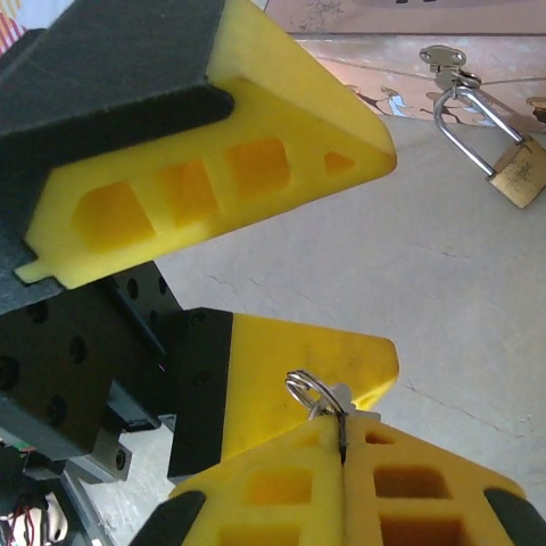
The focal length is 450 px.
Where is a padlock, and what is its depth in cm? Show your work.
Position in the image: (527, 167)
Edges: (420, 55), (540, 192)
Size in pixels = √((540 − 420)² + (192 − 55)²) = 182 px
Actual size ≈ 9.2 cm
Depth = focal length × actual size ÷ size in pixels = 450 × 9.2 ÷ 182 = 22.7 cm
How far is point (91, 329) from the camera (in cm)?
11.1
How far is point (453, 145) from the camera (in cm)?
27.3
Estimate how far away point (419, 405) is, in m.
0.253
